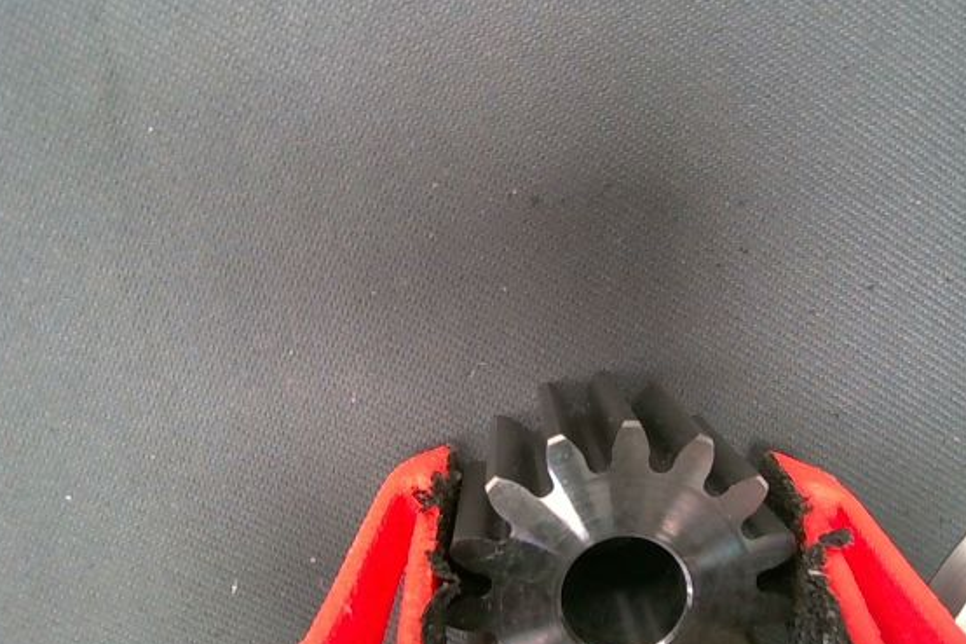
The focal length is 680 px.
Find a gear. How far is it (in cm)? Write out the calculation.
Position in the image: (625, 571)
Edges: (452, 549), (794, 549)
Apparent size = 794 - 452 = 342 px
Actual size ≈ 4.0 cm
Distance = focal length × actual size / apparent size = 680 × 4.0 / 342 = 8.0 cm
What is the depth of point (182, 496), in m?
0.099
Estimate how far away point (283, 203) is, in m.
0.094
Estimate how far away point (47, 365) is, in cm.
9.5
